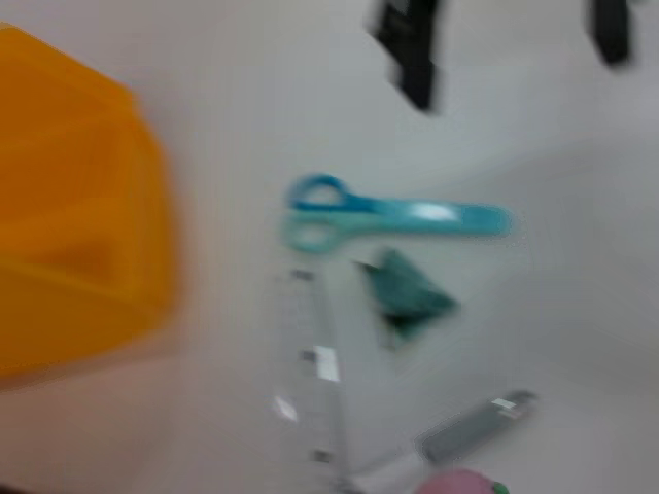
**Question:** Tell me whether the surface at <556, 415> is closer to the camera than the surface at <94, 446>.
**Answer:** Yes.

**Question:** How far from the camera would you say the surface at <527, 371> is? Tell me briefly.
**Answer:** Close to 285 mm.

**Question:** Work out how far the surface at <545, 162> is from the camera's viewpoint. Tell me briefly.
**Answer:** Around 339 mm.

